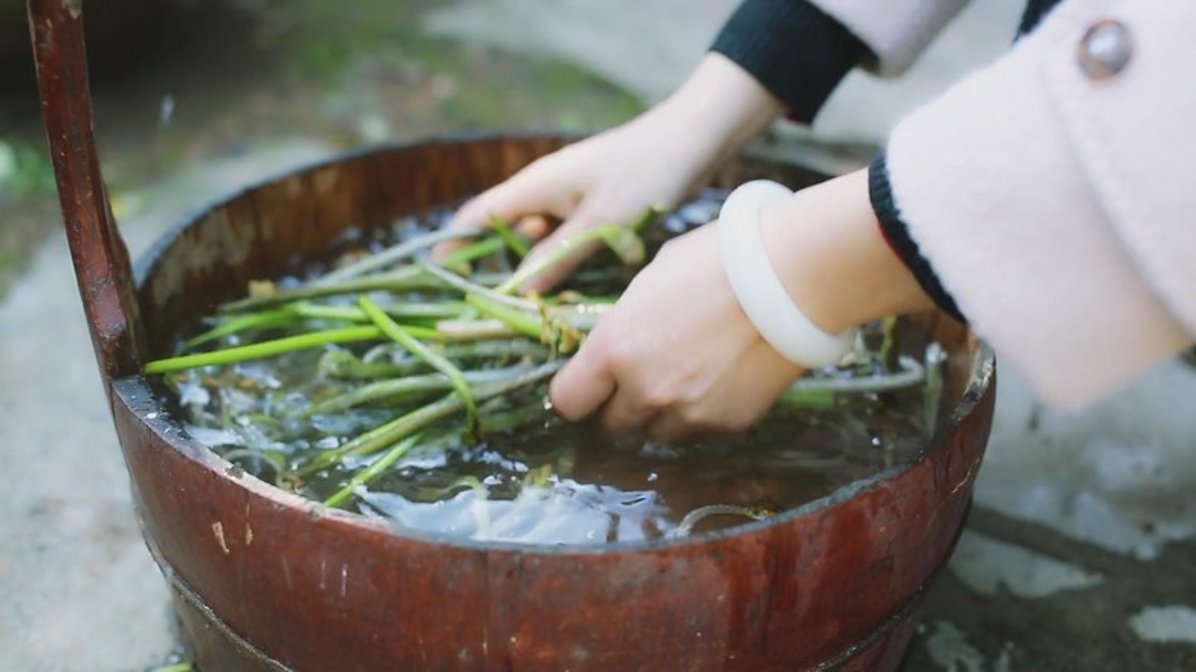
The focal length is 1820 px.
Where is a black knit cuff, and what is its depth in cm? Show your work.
Location: (903, 237)
Endpoints: (868, 167), (961, 321)
Apparent size = √((961 − 868)² + (321 − 167)²) = 180 px
True size ≈ 6.8 cm
Distance = focal length × true size ÷ apparent size = 1820 × 6.8 ÷ 180 = 68.8 cm
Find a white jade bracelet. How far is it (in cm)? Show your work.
Location: (769, 284)
Endpoints: (729, 196), (813, 367)
Apparent size = √((813 − 729)² + (367 − 196)²) = 191 px
True size ≈ 7.6 cm
Distance = focal length × true size ÷ apparent size = 1820 × 7.6 ÷ 191 = 72.4 cm
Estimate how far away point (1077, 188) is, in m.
0.641
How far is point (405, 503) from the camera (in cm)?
79.2
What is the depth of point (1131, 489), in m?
1.074
